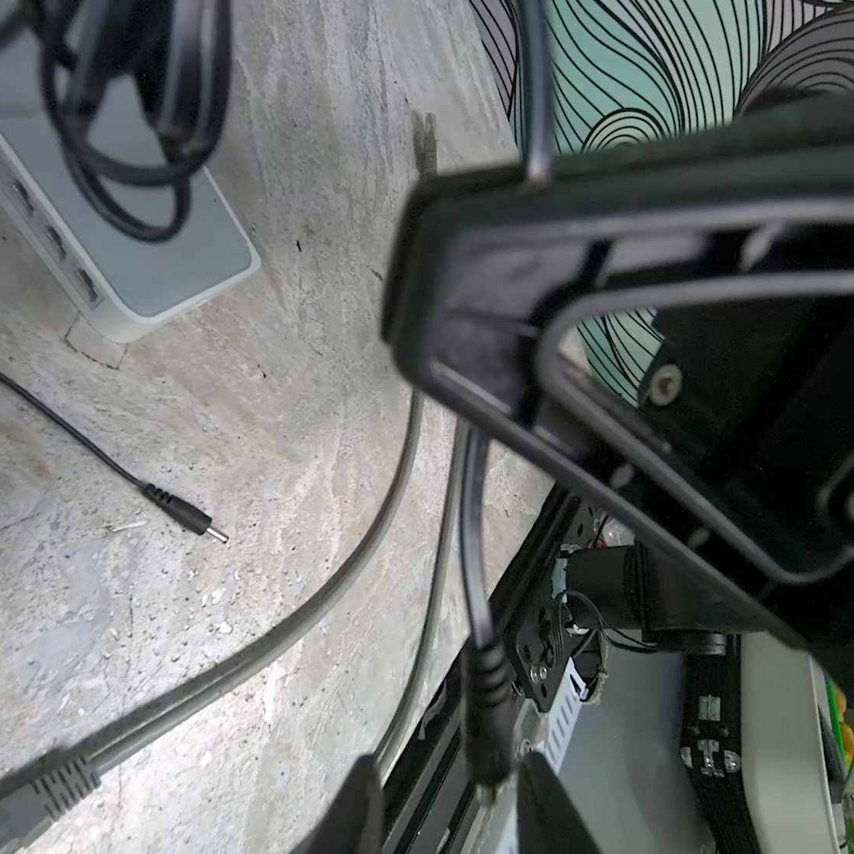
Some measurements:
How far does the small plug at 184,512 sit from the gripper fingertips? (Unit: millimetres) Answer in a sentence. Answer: I'd put it at 154 millimeters.
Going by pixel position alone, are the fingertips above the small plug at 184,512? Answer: No.
